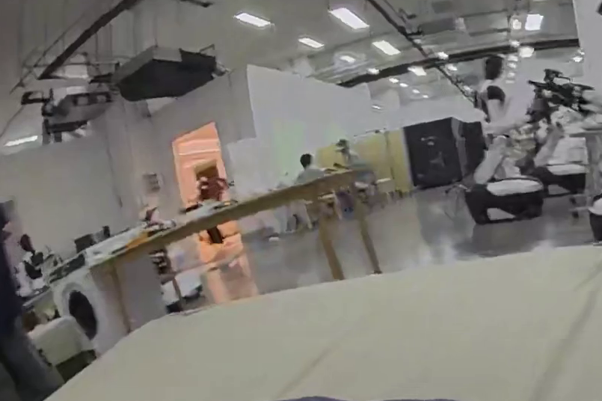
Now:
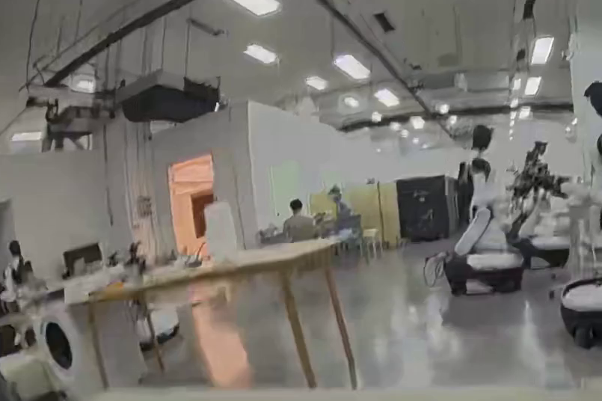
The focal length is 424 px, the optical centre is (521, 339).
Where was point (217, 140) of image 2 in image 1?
[218, 108]
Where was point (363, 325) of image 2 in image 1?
[389, 260]
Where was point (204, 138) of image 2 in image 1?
[205, 108]
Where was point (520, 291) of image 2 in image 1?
[541, 216]
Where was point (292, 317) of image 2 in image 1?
[326, 240]
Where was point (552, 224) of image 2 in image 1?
[567, 150]
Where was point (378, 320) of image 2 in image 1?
[398, 257]
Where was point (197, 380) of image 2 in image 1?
hidden
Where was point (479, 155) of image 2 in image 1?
[492, 84]
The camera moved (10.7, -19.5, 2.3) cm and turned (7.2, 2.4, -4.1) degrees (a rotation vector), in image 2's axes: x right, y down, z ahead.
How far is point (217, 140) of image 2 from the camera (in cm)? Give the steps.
Match in image 1: (218, 108)
Lens distortion: too large to triangulate
Estimated depth ≈ 539.3 cm
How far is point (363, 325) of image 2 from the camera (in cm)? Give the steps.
Match in image 1: (389, 260)
Lens distortion: too large to triangulate
Estimated depth ≈ 332.3 cm
